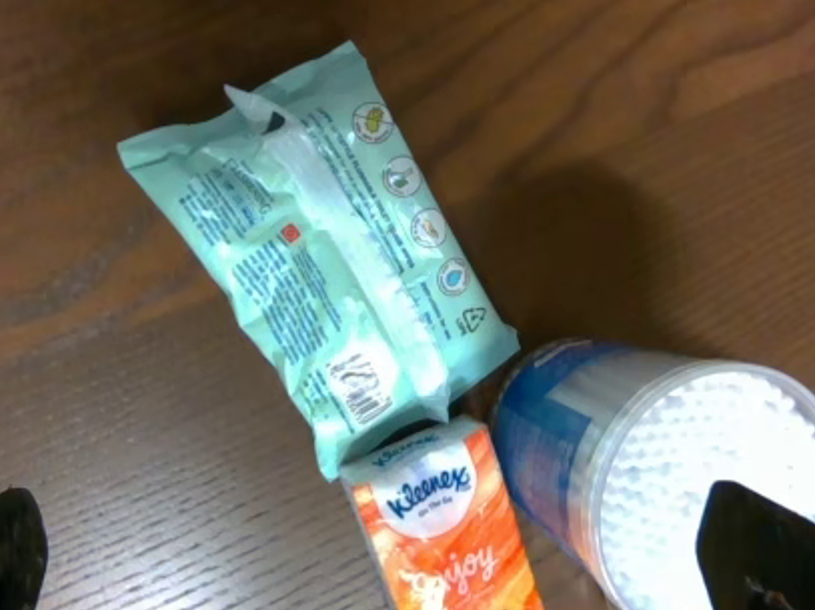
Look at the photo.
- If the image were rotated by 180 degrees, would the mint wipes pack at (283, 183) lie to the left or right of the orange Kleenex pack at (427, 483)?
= right
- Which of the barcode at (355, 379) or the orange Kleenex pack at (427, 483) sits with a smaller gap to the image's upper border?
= the barcode
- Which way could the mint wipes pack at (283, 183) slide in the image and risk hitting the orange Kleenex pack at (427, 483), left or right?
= right
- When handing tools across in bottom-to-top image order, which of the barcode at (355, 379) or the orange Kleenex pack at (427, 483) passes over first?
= the orange Kleenex pack
